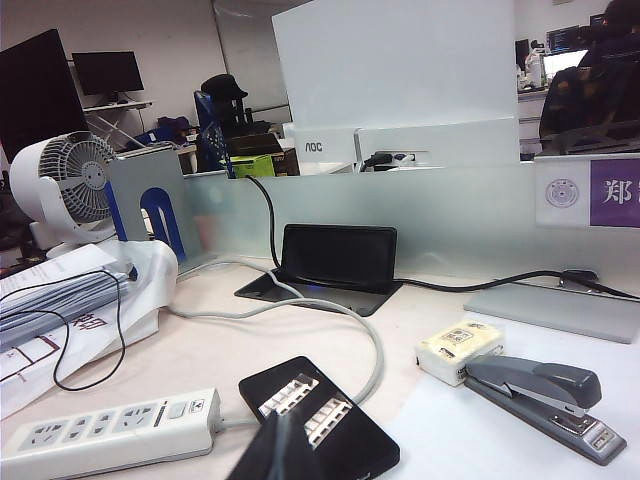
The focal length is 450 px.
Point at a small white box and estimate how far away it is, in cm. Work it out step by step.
Position in the image: (458, 351)
Opposite edges: (424, 371), (501, 332)
Size in the image = √((501 - 424)² + (371 - 332)²) = 86 px
Physical size ≈ 8.9 cm
Depth = focal length · physical size / size in the image = 450 · 8.9 / 86 = 46.6 cm
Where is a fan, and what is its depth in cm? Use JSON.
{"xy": [65, 185], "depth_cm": 96.1}
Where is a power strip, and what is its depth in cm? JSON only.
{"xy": [111, 431], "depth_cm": 41.8}
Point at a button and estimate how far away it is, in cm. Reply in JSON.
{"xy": [178, 410], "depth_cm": 43.0}
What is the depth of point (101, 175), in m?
1.039
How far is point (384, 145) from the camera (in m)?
0.855
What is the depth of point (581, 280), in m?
0.569
